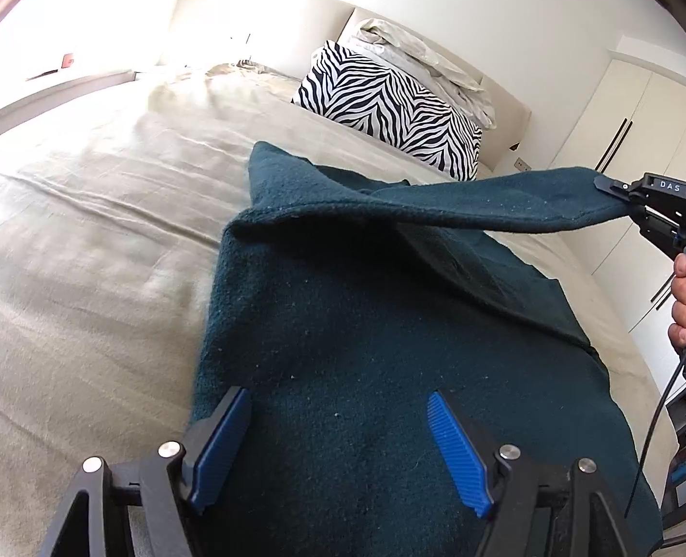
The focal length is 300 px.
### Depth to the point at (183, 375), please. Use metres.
Somewhere near 0.103 m.

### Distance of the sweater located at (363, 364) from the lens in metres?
Roughly 0.149 m from the viewpoint.

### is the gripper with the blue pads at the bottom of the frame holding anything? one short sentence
No, its jaws are open over the dark teal fabric.

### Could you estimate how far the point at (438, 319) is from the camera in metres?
Roughly 0.200 m.

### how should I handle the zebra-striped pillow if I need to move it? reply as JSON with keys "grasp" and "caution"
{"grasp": "pinch a corner or edge of the pillow and lift gently", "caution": "it's soft and will deform, so don't drag the bedding along with it"}

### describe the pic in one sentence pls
A dark teal piece of fabric lies on a beige-covered bed, with one part held up by a hand-held gripper at the right, another open gripper with blue pads in the foreground, and a zebra-striped pillow behind.

